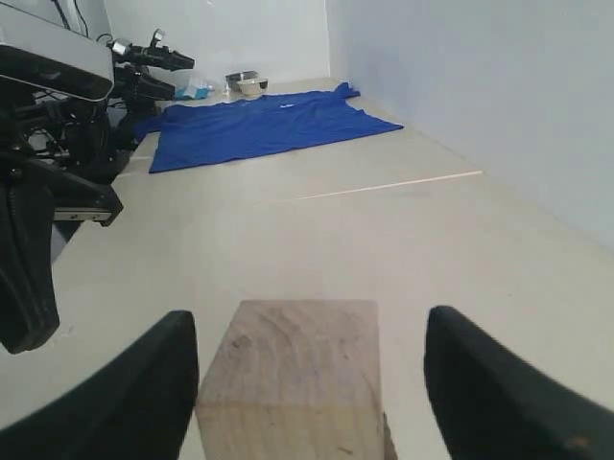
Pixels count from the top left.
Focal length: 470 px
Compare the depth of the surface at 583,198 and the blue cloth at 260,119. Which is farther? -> the blue cloth at 260,119
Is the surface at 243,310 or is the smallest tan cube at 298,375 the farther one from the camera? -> the surface at 243,310
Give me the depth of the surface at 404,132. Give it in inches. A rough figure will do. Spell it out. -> thirty-nine inches
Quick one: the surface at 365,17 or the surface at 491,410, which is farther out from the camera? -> the surface at 365,17
